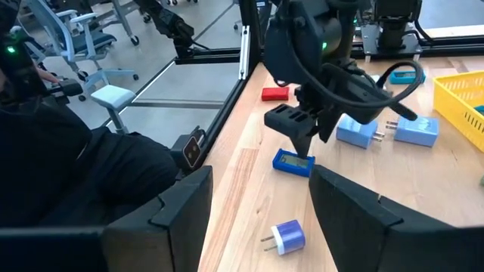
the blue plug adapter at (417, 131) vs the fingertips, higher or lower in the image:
higher
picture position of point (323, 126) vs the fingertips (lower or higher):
higher
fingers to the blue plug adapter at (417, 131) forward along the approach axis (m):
0.263
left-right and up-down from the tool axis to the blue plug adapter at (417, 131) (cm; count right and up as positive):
[26.5, -7.3]
